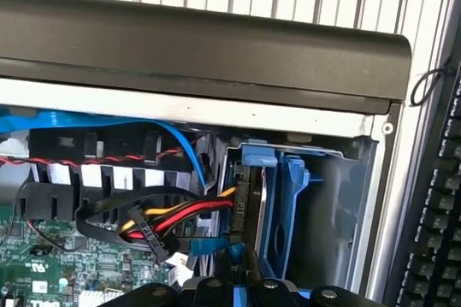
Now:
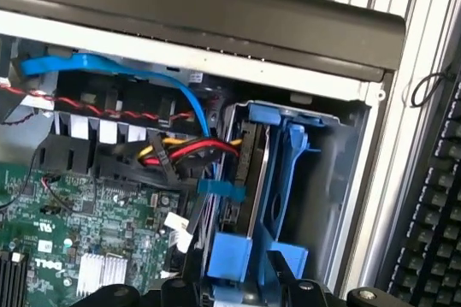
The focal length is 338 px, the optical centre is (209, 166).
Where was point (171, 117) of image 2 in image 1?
[158, 155]
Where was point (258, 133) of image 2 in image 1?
[253, 174]
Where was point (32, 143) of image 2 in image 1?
[14, 182]
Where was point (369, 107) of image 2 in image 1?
[376, 141]
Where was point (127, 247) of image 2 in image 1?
[126, 280]
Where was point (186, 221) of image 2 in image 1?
[185, 257]
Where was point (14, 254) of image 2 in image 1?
[8, 300]
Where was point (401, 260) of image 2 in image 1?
[411, 266]
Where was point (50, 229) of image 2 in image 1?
[43, 269]
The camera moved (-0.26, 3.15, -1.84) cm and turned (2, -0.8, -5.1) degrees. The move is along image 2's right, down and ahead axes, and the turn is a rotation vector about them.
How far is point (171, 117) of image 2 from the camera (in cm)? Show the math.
Match in image 1: (158, 155)
Lens distortion: small
Corrected for the turn = (158, 155) rotated by (-2, 0.8, 5.1) degrees = (163, 163)
Disparity in y = 163 - 117 = 46 px
Pixels from centre = 163 - 166 = -3 px
Depth = (focal length * move down - pixels from centre * move ahead) / disparity = (338 * 3.15 - (-3) * (-1.84)) / 46 = (1064.7 - 5.52) / 46 = 1059.18 / 46 = 23.0 cm
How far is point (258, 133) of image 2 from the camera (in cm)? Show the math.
Match in image 1: (253, 174)
Lens distortion: small
Corrected for the turn = (253, 174) rotated by (-2, 0.8, 5.1) degrees = (256, 190)
Disparity in y = 190 - 133 = 57 px
Pixels from centre = 190 - 166 = 24 px
Depth = (focal length * move down - pixels from centre * move ahead) / disparity = (338 * 3.15 - 24 * (-1.84)) / 57 = (1064.7 - (-44.16)) / 57 = 1108.86 / 57 = 19.5 cm
